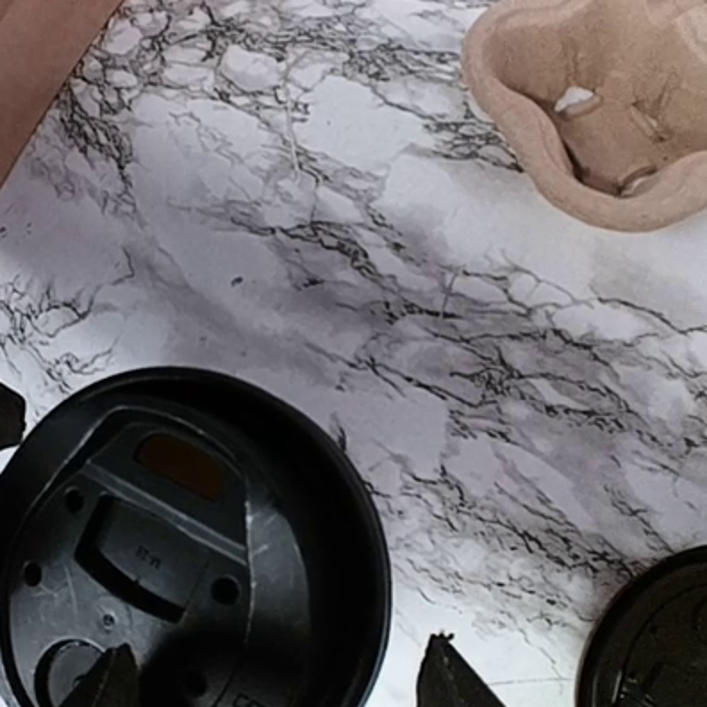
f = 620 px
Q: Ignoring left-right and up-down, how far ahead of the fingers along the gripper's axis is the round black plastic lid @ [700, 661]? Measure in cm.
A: Roughly 3.6 centimetres.
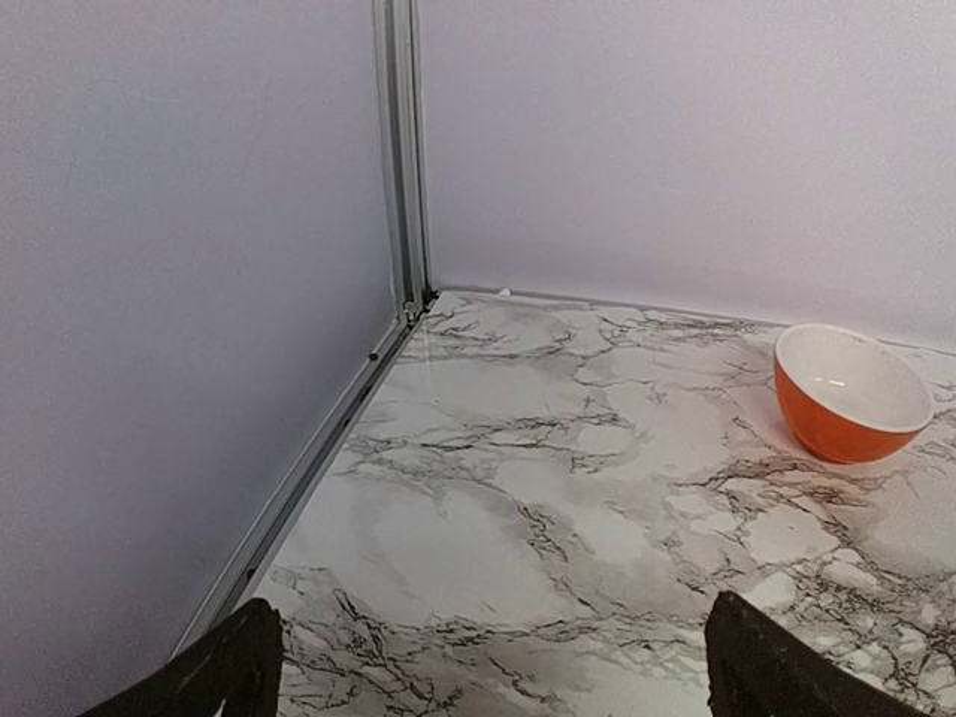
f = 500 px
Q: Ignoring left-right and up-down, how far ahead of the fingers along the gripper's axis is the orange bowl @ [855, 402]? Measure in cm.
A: Roughly 18.4 centimetres.
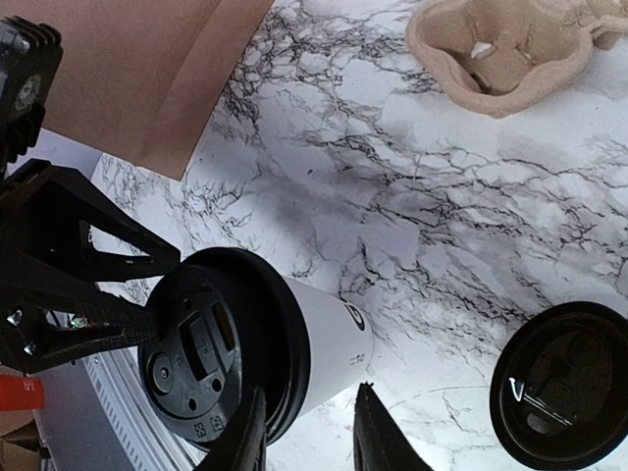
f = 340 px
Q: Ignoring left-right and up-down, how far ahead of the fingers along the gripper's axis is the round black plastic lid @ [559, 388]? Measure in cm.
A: Roughly 2.1 centimetres.
